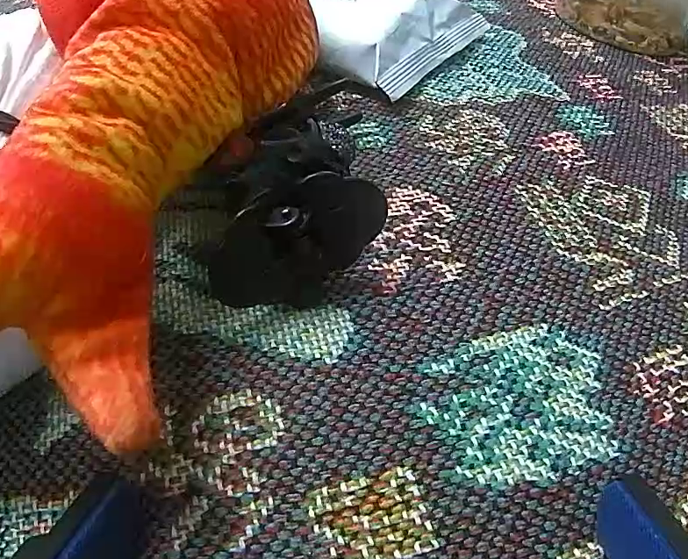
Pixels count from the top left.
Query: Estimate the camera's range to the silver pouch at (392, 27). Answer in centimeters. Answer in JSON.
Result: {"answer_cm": 20.1}
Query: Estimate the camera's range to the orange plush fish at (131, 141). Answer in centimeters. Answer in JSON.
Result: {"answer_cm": 10.2}
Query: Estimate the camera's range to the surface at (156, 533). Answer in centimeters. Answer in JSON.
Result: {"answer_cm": 10.0}
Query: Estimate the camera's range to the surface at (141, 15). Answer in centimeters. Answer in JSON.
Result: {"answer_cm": 11.3}
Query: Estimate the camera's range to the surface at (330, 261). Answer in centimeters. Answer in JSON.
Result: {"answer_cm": 13.6}
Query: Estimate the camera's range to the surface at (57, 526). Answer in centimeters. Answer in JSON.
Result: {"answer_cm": 7.9}
